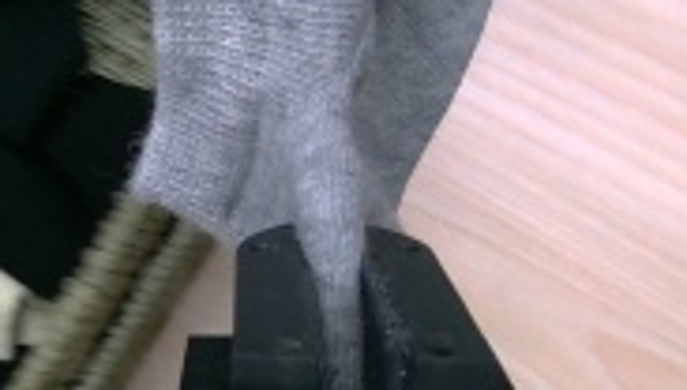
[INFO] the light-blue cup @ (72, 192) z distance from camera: not found
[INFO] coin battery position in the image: coin battery not visible
[INFO] 3D dist the fabric @ (343, 286) to the point at (200, 309): 0.172 m
[INFO] the point at (369, 5) range from camera: 0.111 m
